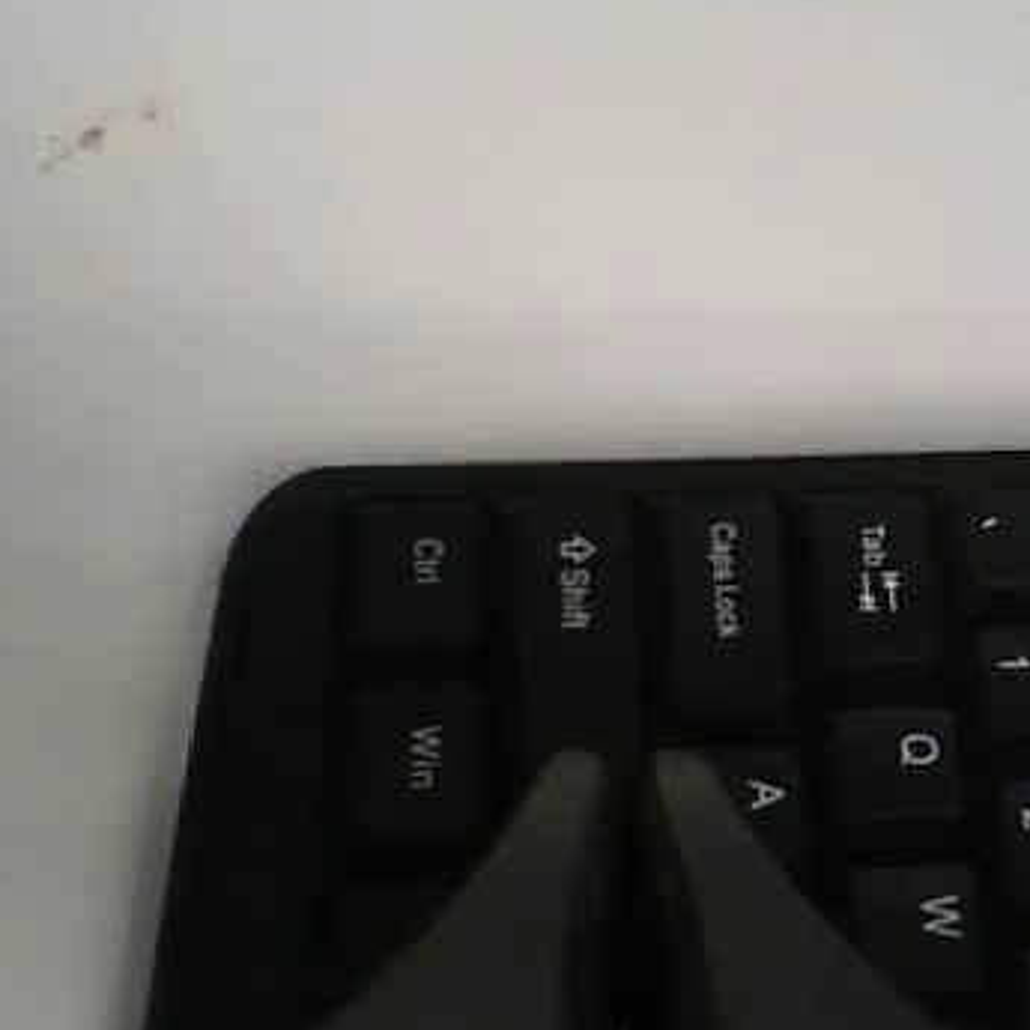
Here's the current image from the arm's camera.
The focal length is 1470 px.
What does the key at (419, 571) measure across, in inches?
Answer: 0.6 in
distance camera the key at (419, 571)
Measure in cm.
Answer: 18.2 cm
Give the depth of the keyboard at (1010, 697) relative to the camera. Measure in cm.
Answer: 17.8 cm
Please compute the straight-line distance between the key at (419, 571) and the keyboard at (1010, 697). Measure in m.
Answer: 0.074 m
